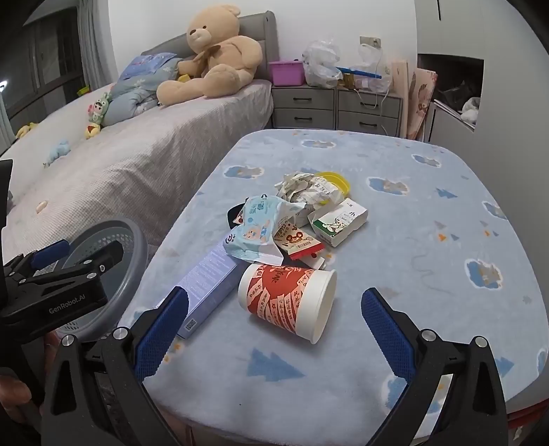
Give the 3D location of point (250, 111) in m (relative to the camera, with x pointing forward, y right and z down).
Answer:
(1.103, -0.137, -0.632)

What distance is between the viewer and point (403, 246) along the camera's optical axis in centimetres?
26.6

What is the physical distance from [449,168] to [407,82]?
1058mm

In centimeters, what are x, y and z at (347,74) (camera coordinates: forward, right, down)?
(121.0, 51.8, -106.7)

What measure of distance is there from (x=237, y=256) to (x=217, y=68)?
1.066 metres

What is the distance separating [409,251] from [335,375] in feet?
0.633

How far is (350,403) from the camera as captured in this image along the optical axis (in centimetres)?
13.8

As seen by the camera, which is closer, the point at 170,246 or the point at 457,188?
the point at 170,246

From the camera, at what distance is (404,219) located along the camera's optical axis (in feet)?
0.994

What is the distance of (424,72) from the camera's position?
0.973 metres

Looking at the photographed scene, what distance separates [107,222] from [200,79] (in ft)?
4.176

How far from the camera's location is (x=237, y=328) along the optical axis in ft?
0.687

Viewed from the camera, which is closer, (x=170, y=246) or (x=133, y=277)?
(x=133, y=277)

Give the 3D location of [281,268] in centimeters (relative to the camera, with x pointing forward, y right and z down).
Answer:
(19.8, 0.7, 4.2)

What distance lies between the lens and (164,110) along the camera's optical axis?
95.2cm

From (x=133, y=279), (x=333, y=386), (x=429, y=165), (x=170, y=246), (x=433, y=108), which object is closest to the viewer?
(x=333, y=386)

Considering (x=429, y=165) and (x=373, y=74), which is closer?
(x=429, y=165)

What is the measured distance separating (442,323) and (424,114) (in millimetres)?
1510

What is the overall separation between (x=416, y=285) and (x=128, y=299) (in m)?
0.377

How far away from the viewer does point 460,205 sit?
31.3 centimetres

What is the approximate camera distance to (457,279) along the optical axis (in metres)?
0.210

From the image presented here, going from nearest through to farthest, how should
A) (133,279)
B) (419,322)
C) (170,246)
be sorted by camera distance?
(419,322) → (133,279) → (170,246)

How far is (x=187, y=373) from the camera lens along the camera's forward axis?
170 mm
